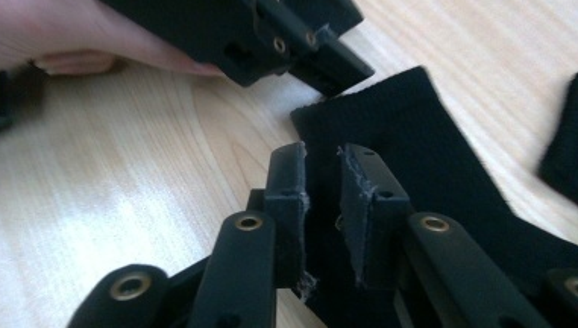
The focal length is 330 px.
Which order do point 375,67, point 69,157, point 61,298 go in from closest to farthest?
1. point 61,298
2. point 69,157
3. point 375,67

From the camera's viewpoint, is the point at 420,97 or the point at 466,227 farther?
the point at 420,97

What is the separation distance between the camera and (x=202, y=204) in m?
0.145

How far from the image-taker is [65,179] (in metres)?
0.148

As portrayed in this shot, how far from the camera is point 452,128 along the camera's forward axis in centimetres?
15.9

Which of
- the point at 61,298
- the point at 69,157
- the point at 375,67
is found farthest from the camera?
the point at 375,67

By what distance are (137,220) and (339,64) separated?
0.110 meters

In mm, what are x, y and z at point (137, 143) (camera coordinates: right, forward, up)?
(-72, 156, 10)

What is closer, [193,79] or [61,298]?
[61,298]

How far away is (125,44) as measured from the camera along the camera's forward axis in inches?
4.60

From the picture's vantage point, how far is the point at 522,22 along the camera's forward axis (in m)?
0.195

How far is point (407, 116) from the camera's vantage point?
16.1 centimetres

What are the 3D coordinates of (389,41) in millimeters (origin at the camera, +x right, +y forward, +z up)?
(57, 186, 69)

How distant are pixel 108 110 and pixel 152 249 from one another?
0.247 ft

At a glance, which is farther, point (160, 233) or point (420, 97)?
point (420, 97)

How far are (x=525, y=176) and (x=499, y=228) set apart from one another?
0.042 metres

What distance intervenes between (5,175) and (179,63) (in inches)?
3.87

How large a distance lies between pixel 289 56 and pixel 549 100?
147 mm

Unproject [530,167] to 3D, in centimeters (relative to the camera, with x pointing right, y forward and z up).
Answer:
(11.6, 15.7, -0.2)

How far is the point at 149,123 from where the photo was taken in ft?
0.526

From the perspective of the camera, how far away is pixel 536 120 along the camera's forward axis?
168mm

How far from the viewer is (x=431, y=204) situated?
0.450ft

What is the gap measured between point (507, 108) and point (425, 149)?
58 millimetres
